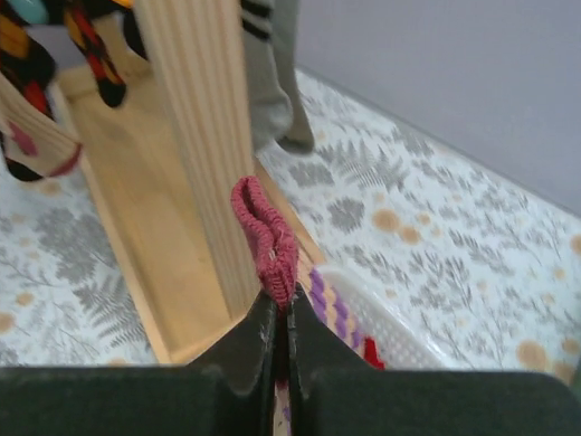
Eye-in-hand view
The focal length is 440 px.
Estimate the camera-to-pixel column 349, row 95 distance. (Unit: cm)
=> 81.1
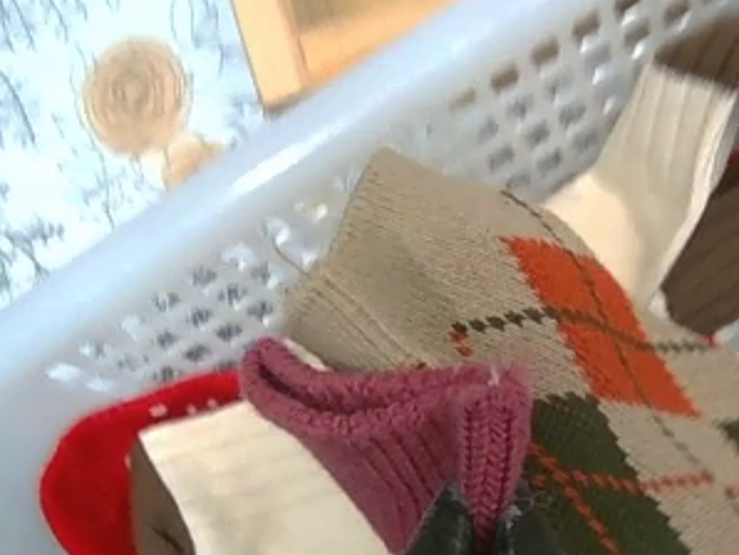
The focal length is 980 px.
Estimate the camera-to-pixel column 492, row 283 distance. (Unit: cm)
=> 16.8
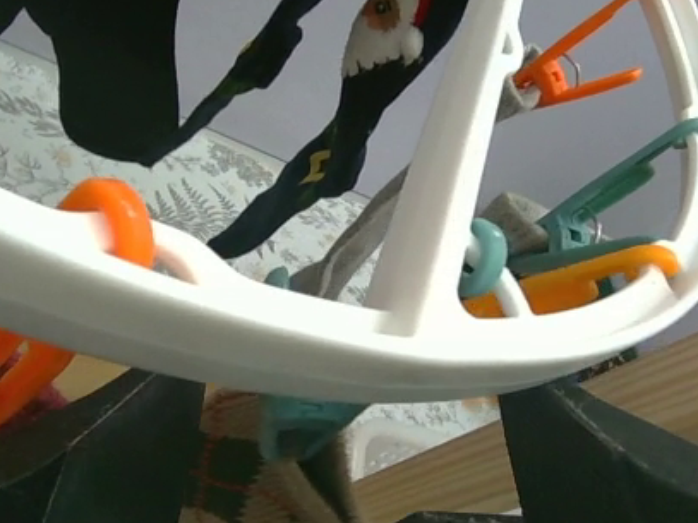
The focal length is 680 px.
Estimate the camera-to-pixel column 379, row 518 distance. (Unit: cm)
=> 39.0
